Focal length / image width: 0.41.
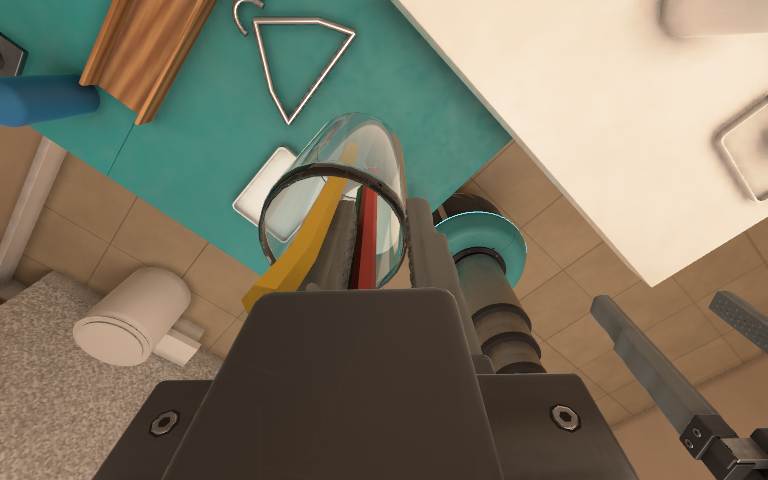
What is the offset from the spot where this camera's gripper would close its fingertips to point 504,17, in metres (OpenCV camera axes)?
(0.131, -0.225, 0.185)

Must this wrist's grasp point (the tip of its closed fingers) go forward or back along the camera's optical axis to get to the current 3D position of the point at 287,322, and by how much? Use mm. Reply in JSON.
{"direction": "back", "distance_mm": 123}

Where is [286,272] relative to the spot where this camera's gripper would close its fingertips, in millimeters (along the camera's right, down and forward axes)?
(-23, 21, -85)

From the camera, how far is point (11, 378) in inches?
47.51

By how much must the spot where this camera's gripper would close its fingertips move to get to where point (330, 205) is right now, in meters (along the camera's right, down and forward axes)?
(-0.021, -0.001, -0.032)

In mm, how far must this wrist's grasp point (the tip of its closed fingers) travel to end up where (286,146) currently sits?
380

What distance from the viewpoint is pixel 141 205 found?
1.374 metres

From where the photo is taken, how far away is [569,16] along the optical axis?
35.2cm

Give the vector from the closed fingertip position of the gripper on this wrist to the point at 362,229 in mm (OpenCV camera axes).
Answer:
(-9, 8, -4)

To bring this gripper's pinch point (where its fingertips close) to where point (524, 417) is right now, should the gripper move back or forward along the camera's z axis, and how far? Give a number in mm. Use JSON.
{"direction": "back", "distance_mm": 114}

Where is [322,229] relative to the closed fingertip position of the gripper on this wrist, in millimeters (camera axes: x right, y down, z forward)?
(-21, 9, -49)

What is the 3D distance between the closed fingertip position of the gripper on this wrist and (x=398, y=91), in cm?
35.4

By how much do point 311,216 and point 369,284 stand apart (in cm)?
3.4

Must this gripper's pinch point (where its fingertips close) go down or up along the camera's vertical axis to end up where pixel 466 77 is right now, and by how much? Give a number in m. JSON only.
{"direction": "up", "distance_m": 0.175}

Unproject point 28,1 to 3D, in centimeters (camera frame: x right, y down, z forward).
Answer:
(-44.7, -30.0, 41.4)

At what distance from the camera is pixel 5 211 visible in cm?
124.1

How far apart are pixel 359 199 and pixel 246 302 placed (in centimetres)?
16.0

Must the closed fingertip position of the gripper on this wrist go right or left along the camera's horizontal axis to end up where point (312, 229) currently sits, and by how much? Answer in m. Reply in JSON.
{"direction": "left", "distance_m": 0.023}

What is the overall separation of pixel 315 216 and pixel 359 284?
0.100ft

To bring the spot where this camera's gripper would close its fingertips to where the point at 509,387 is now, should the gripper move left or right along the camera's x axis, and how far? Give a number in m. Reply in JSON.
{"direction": "right", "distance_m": 0.024}
